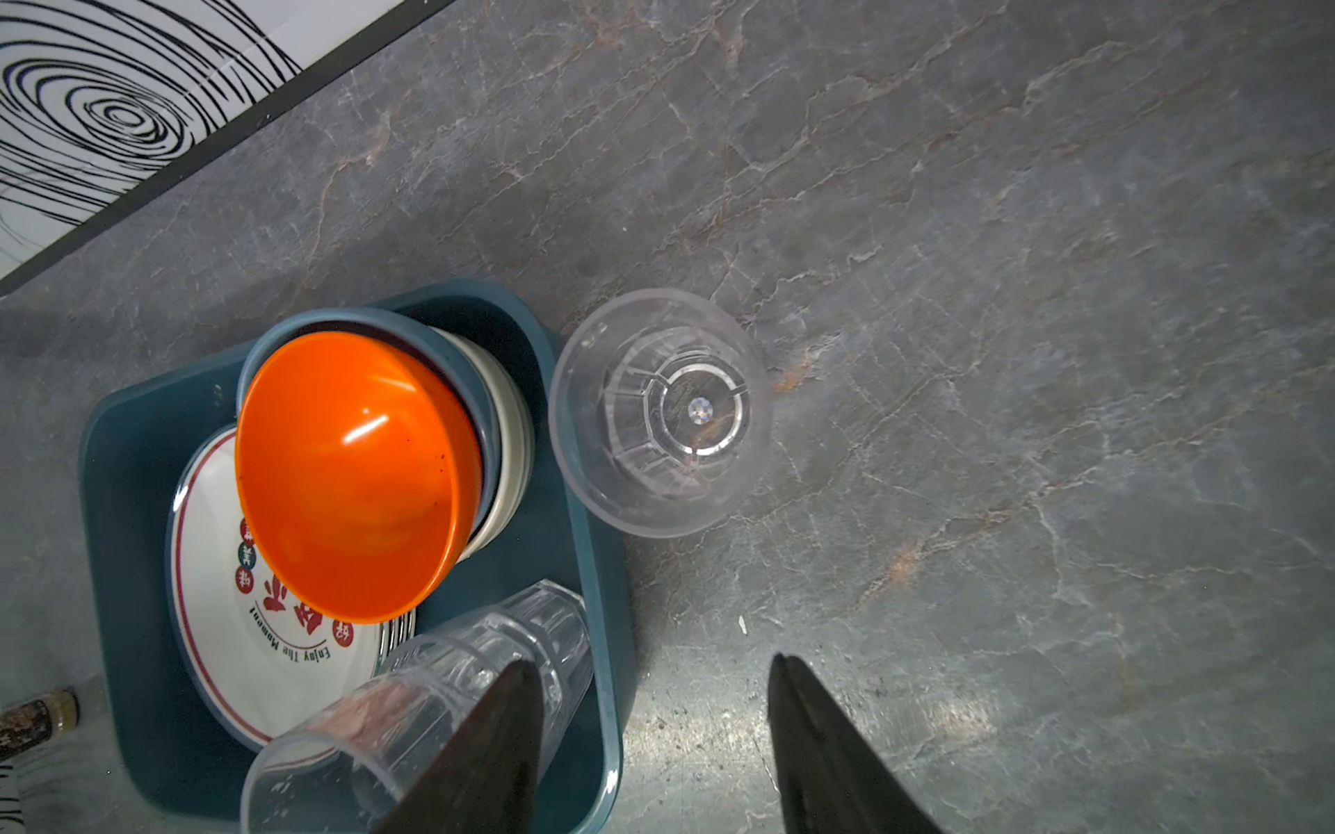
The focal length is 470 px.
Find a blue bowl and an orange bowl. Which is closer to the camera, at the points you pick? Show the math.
Blue bowl: pixel (373, 322), depth ≈ 18.6 cm
Orange bowl: pixel (359, 456), depth ≈ 21.8 cm
Comparison: 18.6 < 21.8
Closer: blue bowl
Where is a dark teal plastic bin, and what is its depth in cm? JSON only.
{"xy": [150, 424], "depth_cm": 30.8}
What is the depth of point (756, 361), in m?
0.244
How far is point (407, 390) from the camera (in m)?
0.186
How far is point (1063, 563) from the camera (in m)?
0.207
